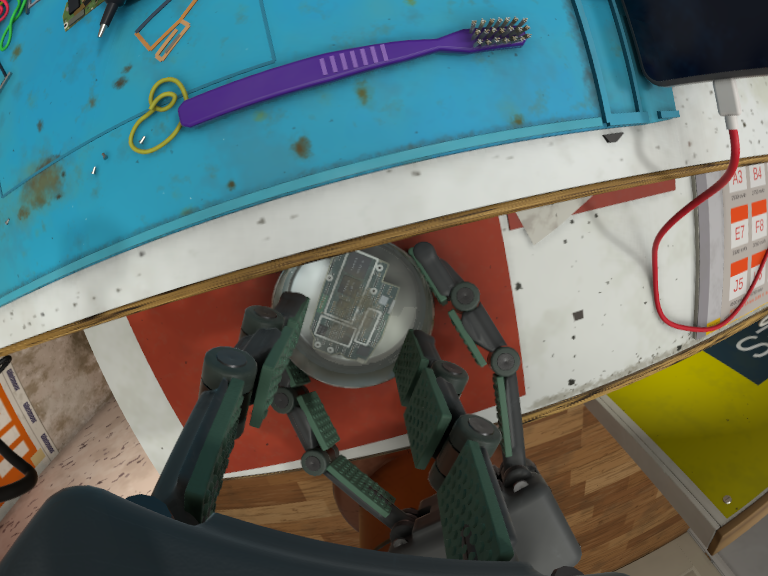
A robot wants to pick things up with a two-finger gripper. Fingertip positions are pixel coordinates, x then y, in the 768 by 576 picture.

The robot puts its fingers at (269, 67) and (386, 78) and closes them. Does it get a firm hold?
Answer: No

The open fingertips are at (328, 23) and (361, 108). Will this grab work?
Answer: Yes

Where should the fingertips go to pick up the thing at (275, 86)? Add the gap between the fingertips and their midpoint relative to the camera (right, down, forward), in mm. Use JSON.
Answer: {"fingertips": [[342, 26], [363, 104]], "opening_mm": 35, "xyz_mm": [-12, -89, 138]}

